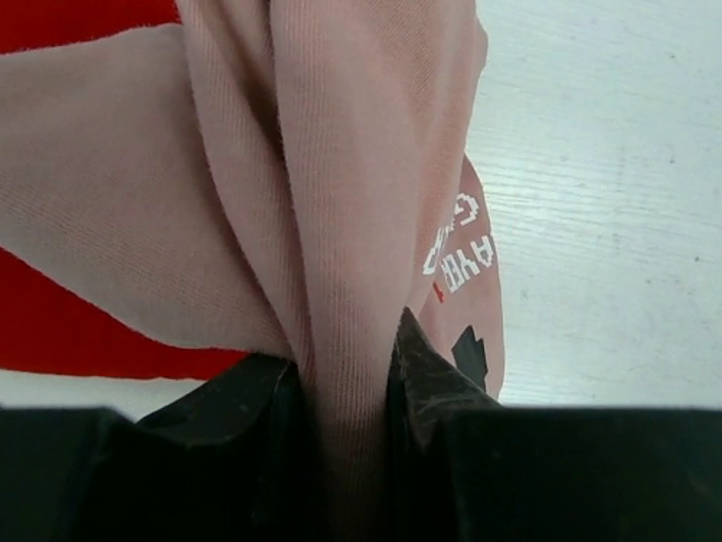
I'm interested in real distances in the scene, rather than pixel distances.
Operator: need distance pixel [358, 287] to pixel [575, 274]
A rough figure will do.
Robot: roughly 26 cm
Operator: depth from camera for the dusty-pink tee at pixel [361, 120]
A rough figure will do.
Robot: roughly 11 cm
